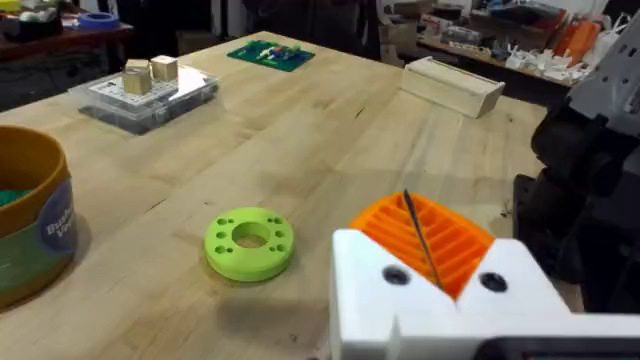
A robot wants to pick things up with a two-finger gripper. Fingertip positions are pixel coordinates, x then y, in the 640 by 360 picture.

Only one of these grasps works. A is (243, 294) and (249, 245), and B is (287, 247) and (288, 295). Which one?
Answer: A

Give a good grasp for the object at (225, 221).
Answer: [[198, 259], [293, 270]]

